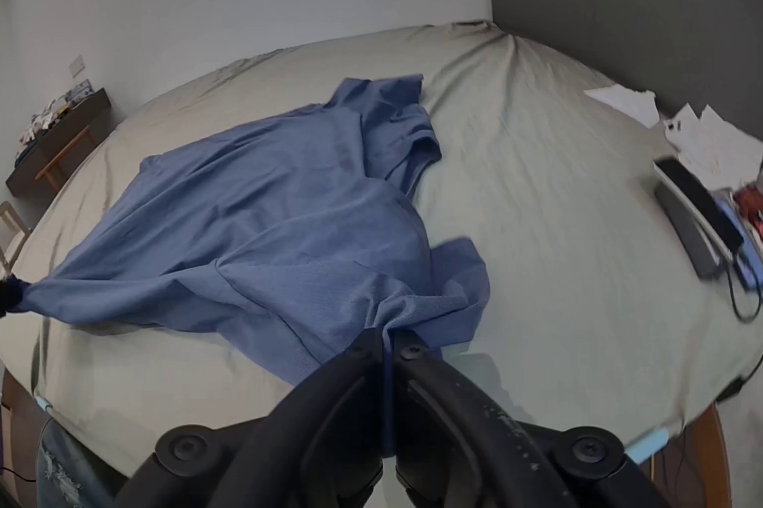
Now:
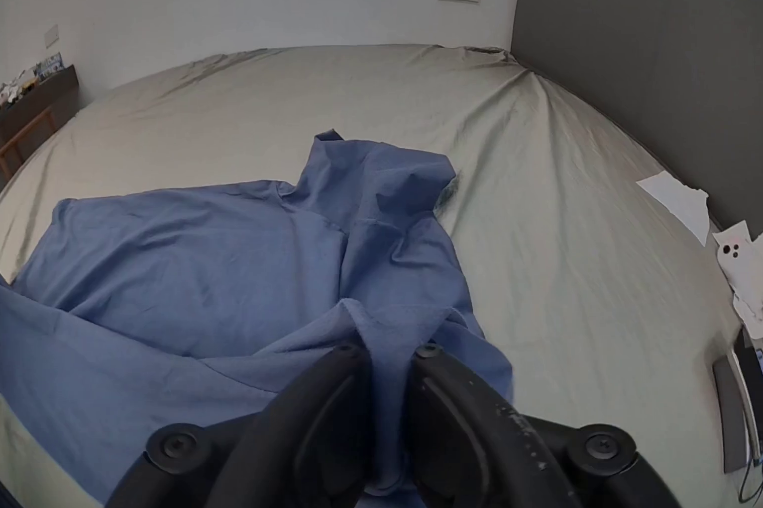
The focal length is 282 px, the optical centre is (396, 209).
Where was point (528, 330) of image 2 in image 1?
[475, 157]
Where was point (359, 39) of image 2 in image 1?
[360, 29]
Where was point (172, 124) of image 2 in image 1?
[223, 106]
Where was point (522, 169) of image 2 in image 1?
[481, 90]
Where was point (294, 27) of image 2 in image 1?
[304, 27]
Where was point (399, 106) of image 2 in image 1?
[395, 68]
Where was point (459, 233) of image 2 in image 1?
[431, 121]
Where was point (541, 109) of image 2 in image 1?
[507, 55]
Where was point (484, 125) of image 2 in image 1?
[457, 70]
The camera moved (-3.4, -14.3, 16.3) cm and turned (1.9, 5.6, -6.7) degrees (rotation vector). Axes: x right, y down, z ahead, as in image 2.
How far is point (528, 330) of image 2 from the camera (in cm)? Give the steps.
In image 1: (475, 157)
Lens distortion: too large to triangulate
Depth by eye: about 19.9 cm
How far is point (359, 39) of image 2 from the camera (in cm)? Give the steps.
In image 1: (360, 29)
Lens distortion: too large to triangulate
Depth by eye: about 99.8 cm
